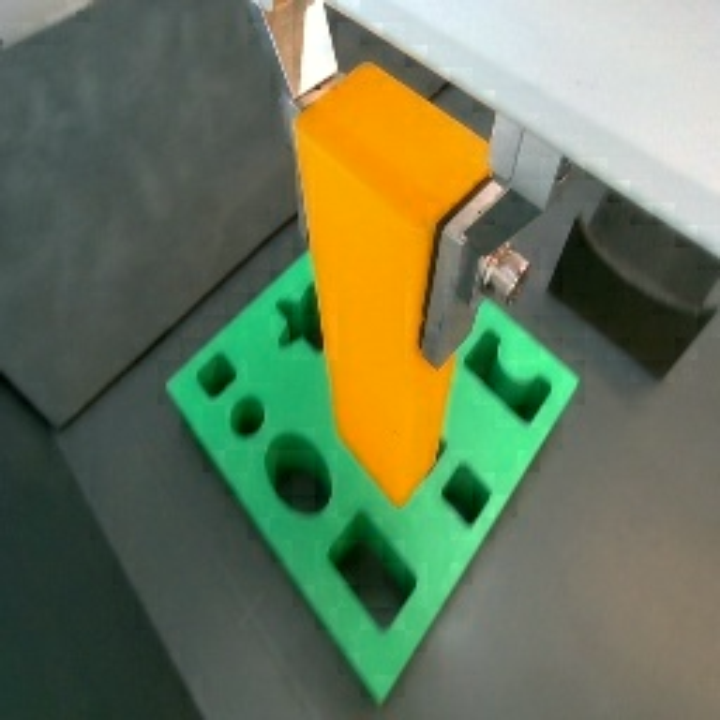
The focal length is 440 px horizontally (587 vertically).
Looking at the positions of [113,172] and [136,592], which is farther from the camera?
[113,172]

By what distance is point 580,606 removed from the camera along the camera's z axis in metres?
0.315

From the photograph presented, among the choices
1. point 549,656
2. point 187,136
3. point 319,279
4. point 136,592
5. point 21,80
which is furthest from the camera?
point 187,136

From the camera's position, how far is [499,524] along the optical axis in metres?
0.341

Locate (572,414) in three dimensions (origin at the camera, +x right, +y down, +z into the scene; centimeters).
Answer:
(19.2, 3.4, 38.2)

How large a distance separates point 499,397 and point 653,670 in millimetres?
173

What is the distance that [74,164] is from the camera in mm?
369

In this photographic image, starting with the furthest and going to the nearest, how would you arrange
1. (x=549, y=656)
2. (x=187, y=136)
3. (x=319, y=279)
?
(x=187, y=136) → (x=549, y=656) → (x=319, y=279)

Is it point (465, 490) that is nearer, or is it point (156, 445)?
point (465, 490)

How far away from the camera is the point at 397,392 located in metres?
0.169

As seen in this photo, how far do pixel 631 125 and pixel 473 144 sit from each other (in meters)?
0.063

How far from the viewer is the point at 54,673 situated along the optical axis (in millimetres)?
218

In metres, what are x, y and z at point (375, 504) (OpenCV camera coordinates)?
(0.016, 0.072, 0.299)

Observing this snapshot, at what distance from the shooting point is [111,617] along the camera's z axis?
0.925 ft

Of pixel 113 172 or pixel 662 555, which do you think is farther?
pixel 113 172

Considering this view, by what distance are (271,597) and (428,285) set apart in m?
0.253

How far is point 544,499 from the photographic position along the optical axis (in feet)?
1.147

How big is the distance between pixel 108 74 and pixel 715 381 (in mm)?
576

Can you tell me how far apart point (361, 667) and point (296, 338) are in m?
0.216

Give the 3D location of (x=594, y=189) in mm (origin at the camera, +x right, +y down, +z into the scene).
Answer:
(283, -151, 508)

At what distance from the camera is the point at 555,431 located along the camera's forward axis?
1.229 ft

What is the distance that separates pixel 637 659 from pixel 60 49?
1.840 ft

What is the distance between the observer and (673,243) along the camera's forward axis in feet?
1.394
